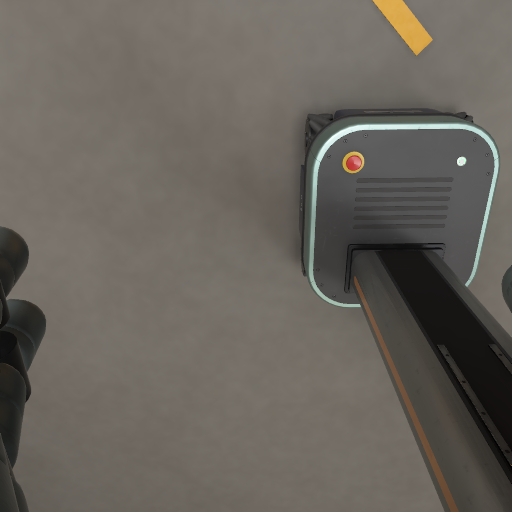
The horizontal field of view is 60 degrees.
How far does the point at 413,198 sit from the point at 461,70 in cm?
39.5

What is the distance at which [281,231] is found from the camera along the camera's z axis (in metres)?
1.315

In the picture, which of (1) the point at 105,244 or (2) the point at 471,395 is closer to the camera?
(2) the point at 471,395

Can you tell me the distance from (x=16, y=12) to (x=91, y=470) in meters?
1.570

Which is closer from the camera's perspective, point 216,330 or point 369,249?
point 369,249

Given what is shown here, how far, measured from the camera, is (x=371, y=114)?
3.352 ft

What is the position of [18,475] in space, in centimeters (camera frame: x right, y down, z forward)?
(-93.1, 86.1, 174.9)

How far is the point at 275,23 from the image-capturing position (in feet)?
3.558

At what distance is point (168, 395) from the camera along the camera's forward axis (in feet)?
5.178

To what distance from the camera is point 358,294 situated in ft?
3.283

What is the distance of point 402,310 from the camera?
0.809 m

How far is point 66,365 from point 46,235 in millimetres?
480

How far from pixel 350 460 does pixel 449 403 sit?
126.8cm

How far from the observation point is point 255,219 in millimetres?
1299

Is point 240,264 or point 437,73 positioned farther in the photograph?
point 240,264

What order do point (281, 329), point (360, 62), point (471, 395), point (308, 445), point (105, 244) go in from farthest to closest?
point (308, 445), point (281, 329), point (105, 244), point (360, 62), point (471, 395)

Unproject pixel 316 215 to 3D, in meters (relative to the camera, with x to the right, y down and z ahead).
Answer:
(0.140, -0.093, 1.029)

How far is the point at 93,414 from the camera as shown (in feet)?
5.300

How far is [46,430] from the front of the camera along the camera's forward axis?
5.408 feet

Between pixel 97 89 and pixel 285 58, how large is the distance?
0.487 m

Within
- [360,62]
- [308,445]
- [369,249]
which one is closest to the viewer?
[369,249]

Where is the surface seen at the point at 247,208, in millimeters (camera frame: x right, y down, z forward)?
(-24, -137, 1284)

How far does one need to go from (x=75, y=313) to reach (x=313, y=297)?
0.764 meters
